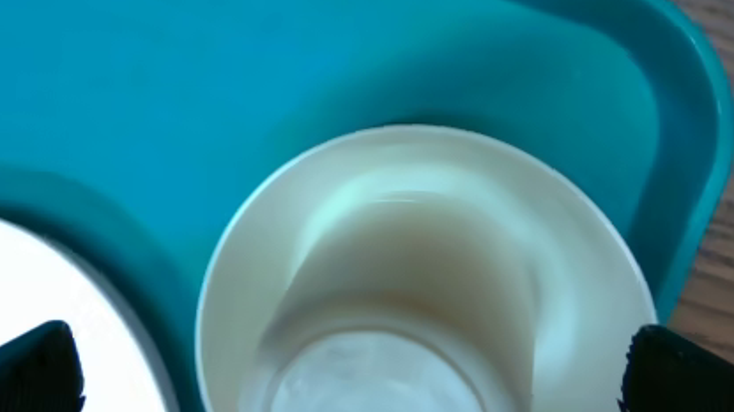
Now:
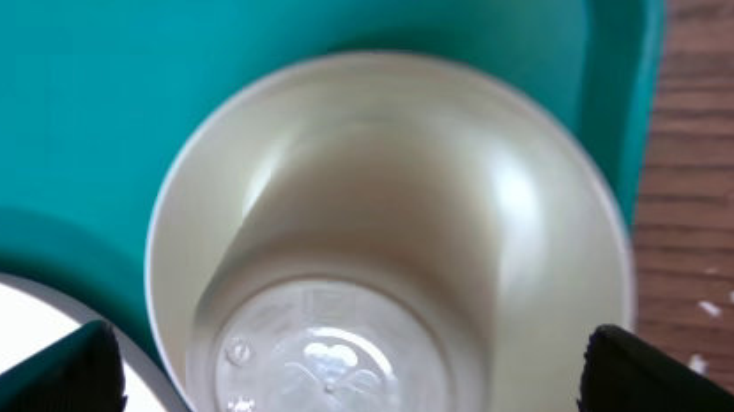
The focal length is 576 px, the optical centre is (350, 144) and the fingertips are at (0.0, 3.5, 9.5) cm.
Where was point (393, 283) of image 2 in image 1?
[440, 340]
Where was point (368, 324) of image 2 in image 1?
[414, 376]
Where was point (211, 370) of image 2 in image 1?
[270, 395]
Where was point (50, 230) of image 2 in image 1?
[99, 205]
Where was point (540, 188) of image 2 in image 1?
[581, 286]
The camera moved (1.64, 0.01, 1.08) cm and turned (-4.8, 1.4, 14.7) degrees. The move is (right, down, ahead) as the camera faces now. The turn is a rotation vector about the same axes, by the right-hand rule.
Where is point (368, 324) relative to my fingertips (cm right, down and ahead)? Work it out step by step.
Same point in image 1: (414, 376)
Lens distortion: small
Without the rotation = (414, 376) rotated by (4.8, -1.4, -14.7) degrees = (447, 300)
Disparity in x = 447 − 368 = 79 px
Pixels from centre = 447 − 350 = 97 px
Depth = (focal length × move right − pixels from centre × move ahead) / disparity = (576 × 1.64 − 97 × 1.08) / 79 = (944.64 − 104.76) / 79 = 839.88 / 79 = 10.6 cm
Right of the camera = (x − centre x) × depth / focal length = (368 − 350) × 10.6 / 576 = 0.3 cm
Down from the camera = (y − centre y) × depth / focal length = (324 − 144) × 10.6 / 576 = 3.3 cm
From the fingertips = (right, down, depth) − fingertips = (0.3, 3.3, 10.6) − (0.0, 3.5, 9.5) = (0.3, -0.2, 1.1) cm
Between the fingers? maybe
